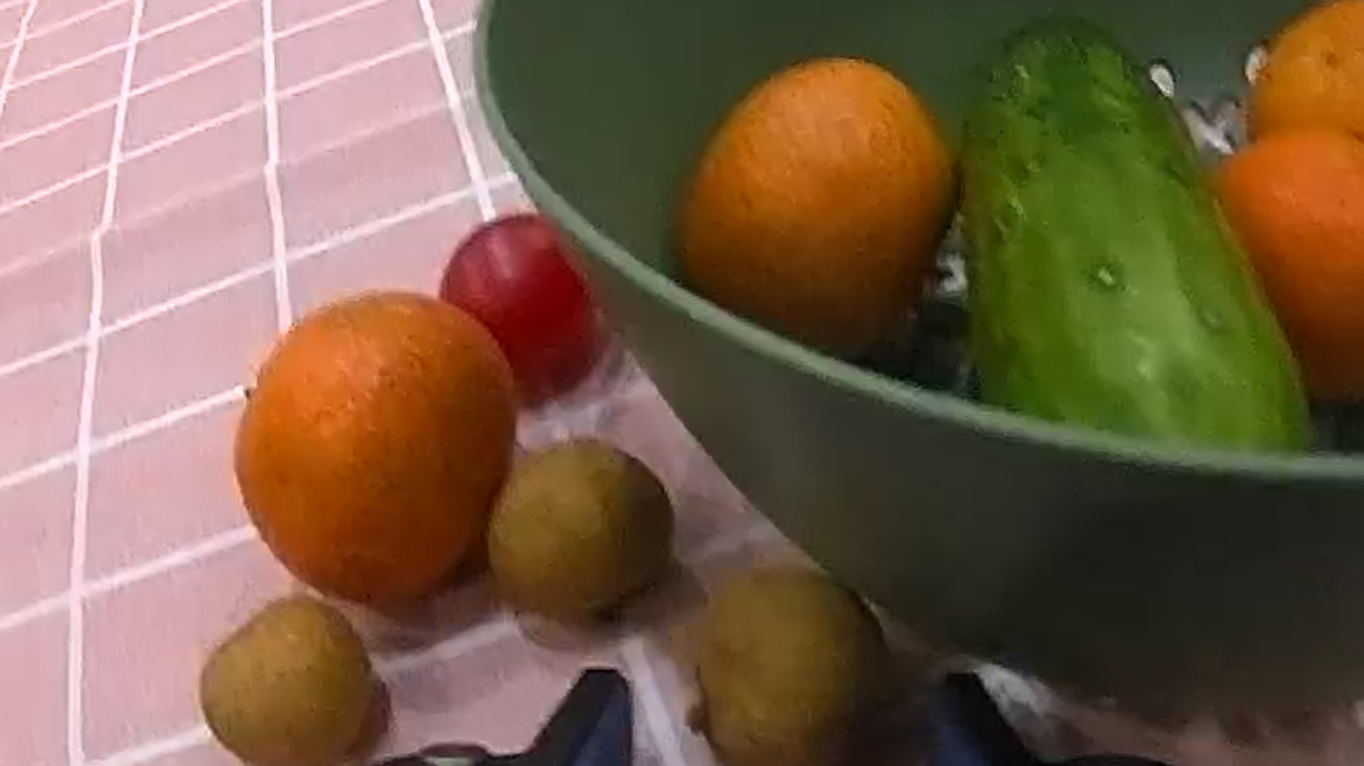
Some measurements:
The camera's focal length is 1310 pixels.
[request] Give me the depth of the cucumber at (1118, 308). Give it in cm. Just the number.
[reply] 12.8
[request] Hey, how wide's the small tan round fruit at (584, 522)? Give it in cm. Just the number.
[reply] 2.6
